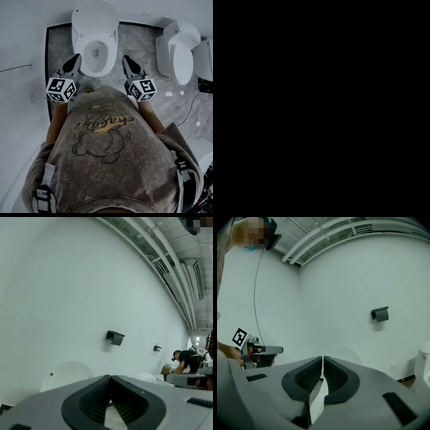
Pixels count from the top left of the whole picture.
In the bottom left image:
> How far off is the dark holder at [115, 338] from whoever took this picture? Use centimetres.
87 centimetres
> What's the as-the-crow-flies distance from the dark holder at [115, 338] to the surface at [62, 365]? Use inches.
22 inches
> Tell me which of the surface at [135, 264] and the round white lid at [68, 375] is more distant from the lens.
the surface at [135, 264]
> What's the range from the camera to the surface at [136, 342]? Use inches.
47 inches
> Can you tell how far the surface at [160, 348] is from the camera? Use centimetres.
157 centimetres
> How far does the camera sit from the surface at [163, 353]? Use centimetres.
181 centimetres
